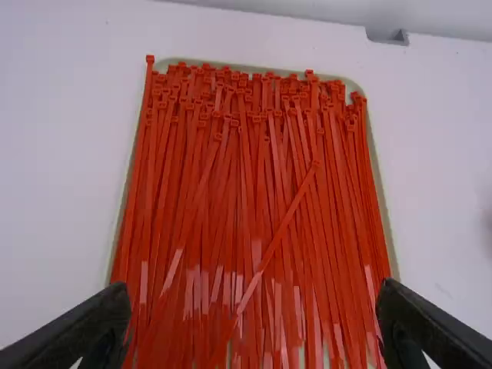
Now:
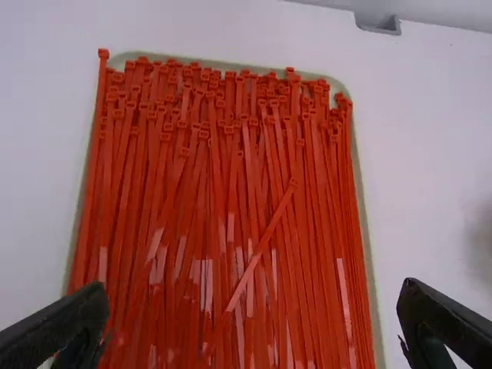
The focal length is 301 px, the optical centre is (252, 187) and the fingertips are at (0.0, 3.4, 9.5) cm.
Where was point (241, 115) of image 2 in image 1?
[267, 108]
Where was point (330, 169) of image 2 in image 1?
[348, 155]
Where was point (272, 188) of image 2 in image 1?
[296, 170]
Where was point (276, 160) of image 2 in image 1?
[299, 145]
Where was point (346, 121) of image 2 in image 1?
[361, 114]
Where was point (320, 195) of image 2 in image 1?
[340, 179]
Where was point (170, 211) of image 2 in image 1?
[205, 189]
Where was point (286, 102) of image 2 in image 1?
[306, 98]
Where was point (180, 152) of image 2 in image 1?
[214, 136]
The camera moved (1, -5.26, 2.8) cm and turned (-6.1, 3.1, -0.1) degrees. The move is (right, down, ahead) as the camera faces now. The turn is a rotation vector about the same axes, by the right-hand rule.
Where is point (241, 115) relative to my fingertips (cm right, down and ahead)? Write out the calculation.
Same point in image 1: (267, 108)
Lens distortion: small
Corrected for the turn = (267, 108) rotated by (6.1, -3.1, 0.1) degrees = (251, 73)
Parallax in y = 73 − 115 = -42 px
Pixels from centre = 73 − 187 = -114 px
Depth = (focal length × move down − pixels from centre × move ahead) / parallax = (301 × (-5.26) − (-114) × 2.8) / (-42) = (-1583.26 − (-319.2)) / (-42) = -1264.06 / (-42) = 30.1 cm
Right of the camera = (x − centre x) × depth / focal length = (241 − 252) × 30.1 / 301 = -1.1 cm
Down from the camera = (y − centre y) × depth / focal length = (115 − 187) × 30.1 / 301 = -7.2 cm
From the fingertips = (right, down, depth) − fingertips = (-1.1, -7.2, 30.1) − (0.0, 3.4, 9.5) = (-1.1, -10.6, 20.6) cm
Between the fingers? no
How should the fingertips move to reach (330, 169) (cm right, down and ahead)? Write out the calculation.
Same point in image 1: (348, 155)
Lens distortion: small
Corrected for the turn = (348, 155) rotated by (6.1, -3.1, 0.1) degrees = (332, 123)
Parallax in y = 123 − 169 = -46 px
Pixels from centre = 123 − 187 = -64 px
Depth = (focal length × move down − pixels from centre × move ahead) / parallax = (301 × (-5.26) − (-64) × 2.8) / (-46) = (-1583.26 − (-179.2)) / (-46) = -1404.06 / (-46) = 30.5 cm
Right of the camera = (x − centre x) × depth / focal length = (330 − 252) × 30.5 / 301 = 7.9 cm
Down from the camera = (y − centre y) × depth / focal length = (169 − 187) × 30.5 / 301 = -1.8 cm
From the fingertips = (right, down, depth) − fingertips = (7.9, -1.8, 30.5) − (0.0, 3.4, 9.5) = (7.9, -5.2, 21.0) cm
Between the fingers? no
